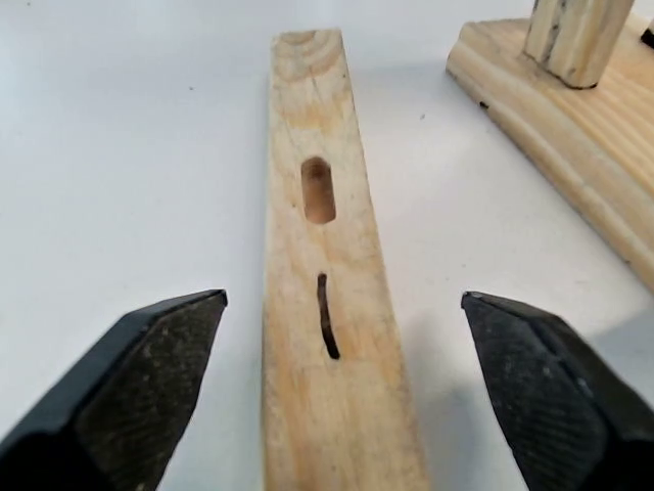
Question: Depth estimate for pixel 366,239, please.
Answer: 10.3 centimeters

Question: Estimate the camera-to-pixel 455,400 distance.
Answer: 10.0 centimeters

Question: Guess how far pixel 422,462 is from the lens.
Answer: 7.5 centimeters

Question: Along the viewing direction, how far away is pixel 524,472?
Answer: 6.6 centimeters

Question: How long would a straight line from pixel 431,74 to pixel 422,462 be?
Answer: 21.4 centimeters

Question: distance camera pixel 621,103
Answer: 14.6 centimeters

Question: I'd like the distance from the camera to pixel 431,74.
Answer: 19.8 centimeters

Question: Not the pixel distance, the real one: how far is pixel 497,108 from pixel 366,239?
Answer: 12.9 centimeters

